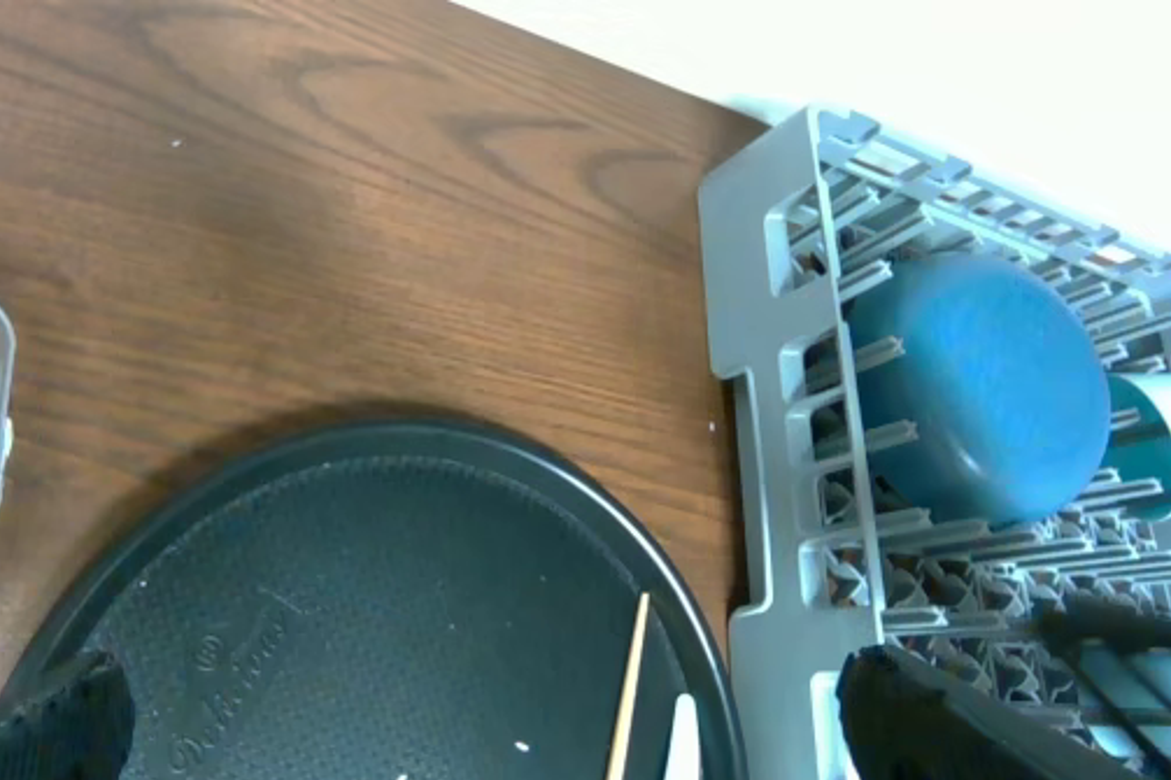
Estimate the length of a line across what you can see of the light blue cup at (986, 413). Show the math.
True size ≈ 17.5 cm
Edge pixels: (963, 254), (1002, 521)
Size in the image = √((1002 − 963)² + (521 − 254)²) = 270 px
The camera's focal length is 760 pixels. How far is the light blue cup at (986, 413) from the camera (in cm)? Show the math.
Distance = focal length × true size / size in the image = 760 × 17.5 / 270 = 49.3 cm
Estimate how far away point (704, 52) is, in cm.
54.4
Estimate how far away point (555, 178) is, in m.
0.499
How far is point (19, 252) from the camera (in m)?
0.342
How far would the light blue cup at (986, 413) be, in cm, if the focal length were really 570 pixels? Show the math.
Distance = focal length × true size / size in the image = 570 × 17.5 / 270 = 36.9 cm
